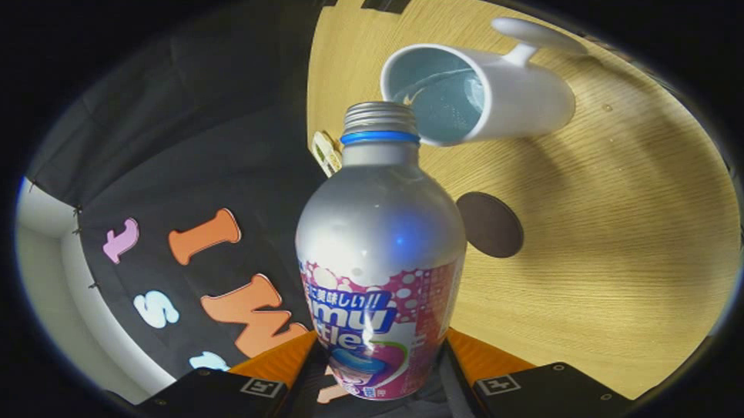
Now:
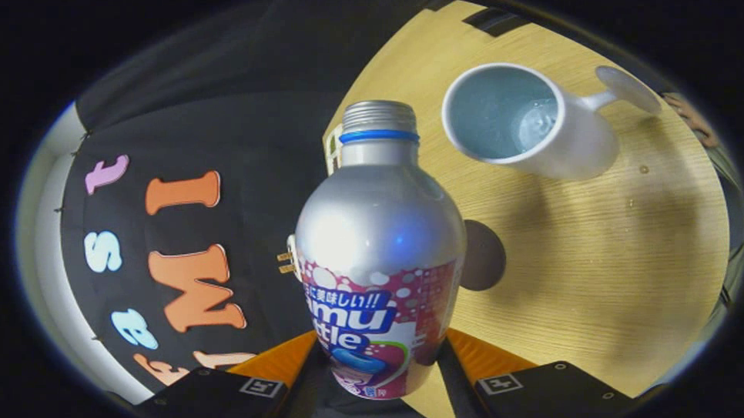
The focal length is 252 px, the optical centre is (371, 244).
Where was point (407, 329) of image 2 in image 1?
moved
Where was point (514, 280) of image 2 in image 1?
[536, 240]
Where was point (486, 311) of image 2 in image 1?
[521, 275]
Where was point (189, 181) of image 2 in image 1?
[204, 224]
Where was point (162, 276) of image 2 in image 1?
[221, 315]
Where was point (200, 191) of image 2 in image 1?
[219, 230]
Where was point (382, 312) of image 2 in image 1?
moved
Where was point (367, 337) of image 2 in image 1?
moved
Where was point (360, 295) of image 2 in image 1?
moved
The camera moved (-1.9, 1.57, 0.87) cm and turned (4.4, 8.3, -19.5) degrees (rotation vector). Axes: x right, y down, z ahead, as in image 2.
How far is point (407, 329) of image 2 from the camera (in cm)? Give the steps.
In image 1: it moved, so can't triangulate
Depth: about 9.0 cm
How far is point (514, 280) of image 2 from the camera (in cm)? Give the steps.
In image 1: (536, 240)
Lens distortion: too large to triangulate
Depth: about 17.9 cm
